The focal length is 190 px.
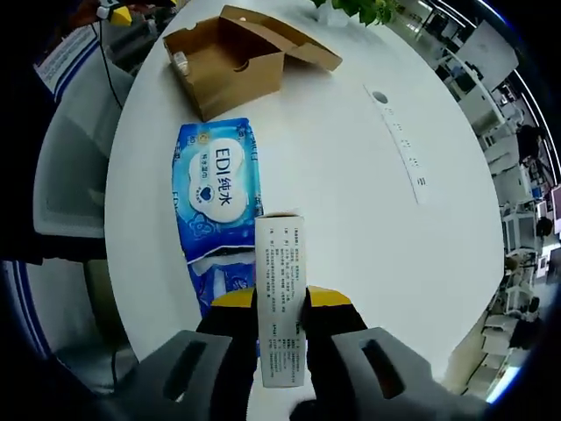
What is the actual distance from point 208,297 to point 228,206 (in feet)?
0.350

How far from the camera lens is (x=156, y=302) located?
201mm

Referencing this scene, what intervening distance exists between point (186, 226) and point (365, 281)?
25.6cm

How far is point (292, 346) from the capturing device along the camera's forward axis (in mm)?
85

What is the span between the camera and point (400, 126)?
31.0 cm

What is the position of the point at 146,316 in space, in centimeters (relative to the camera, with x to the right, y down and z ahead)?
(-20.9, 17.0, 19.2)

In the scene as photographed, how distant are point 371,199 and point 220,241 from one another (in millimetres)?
224

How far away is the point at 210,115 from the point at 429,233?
44.4cm

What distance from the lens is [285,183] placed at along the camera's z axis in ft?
0.843

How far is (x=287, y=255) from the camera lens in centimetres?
9.8

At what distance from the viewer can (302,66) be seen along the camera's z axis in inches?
12.77

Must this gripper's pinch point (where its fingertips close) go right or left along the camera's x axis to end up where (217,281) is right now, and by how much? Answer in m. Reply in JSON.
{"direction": "left", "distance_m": 0.076}

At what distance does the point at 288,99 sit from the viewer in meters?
0.294

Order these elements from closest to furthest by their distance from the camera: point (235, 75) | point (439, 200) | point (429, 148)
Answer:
point (235, 75), point (439, 200), point (429, 148)

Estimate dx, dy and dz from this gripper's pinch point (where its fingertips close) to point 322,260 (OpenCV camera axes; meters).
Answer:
(0.043, 0.016, 0.110)

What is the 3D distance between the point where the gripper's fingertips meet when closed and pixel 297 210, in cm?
13.3

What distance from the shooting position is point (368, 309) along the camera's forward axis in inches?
8.91

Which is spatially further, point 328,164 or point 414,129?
point 414,129

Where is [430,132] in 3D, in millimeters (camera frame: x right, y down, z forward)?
(378, -188, 324)

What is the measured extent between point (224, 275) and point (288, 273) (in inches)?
4.08

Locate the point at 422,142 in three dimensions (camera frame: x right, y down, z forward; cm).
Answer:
(32.2, -14.7, 31.0)

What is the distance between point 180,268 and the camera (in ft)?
0.712

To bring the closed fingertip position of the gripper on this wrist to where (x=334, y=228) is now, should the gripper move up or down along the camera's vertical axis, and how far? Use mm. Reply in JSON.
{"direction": "up", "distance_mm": 26}

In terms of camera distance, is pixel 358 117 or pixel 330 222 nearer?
pixel 330 222

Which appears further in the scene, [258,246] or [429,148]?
[429,148]

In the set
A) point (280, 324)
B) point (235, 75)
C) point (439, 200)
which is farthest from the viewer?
point (439, 200)

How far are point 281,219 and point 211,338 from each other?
71 mm
